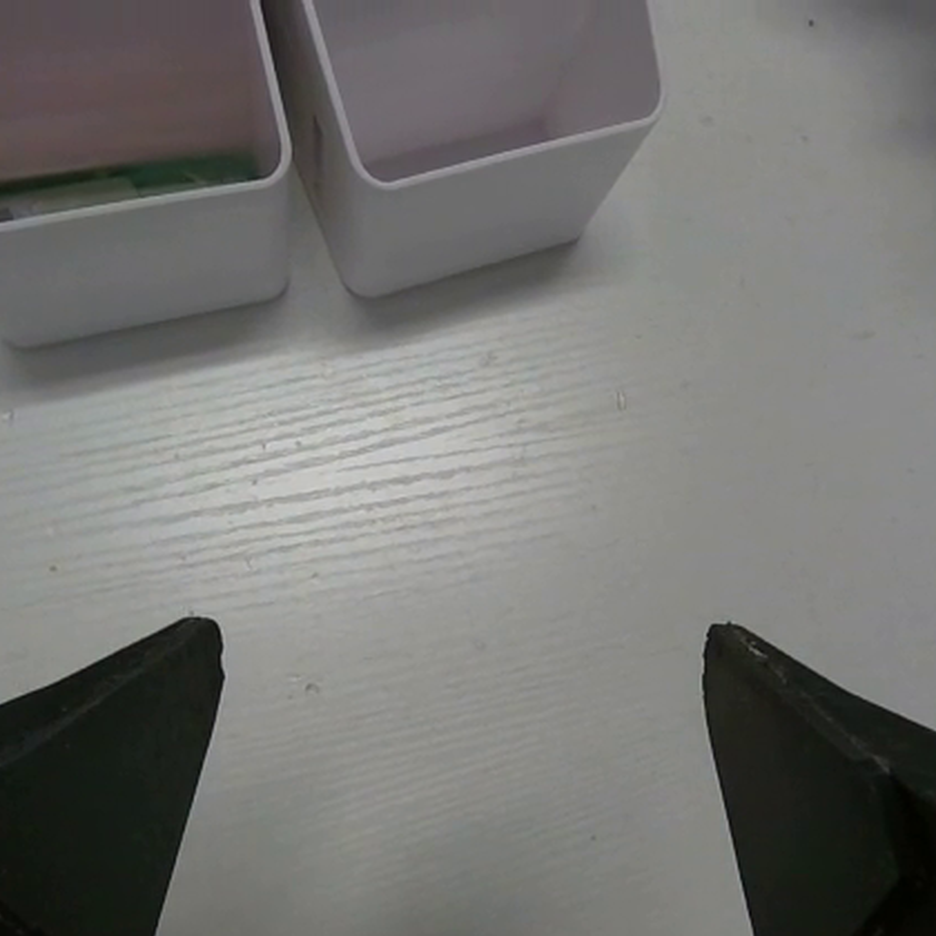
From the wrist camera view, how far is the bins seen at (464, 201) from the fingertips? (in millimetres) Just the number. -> 151
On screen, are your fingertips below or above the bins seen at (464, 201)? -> below
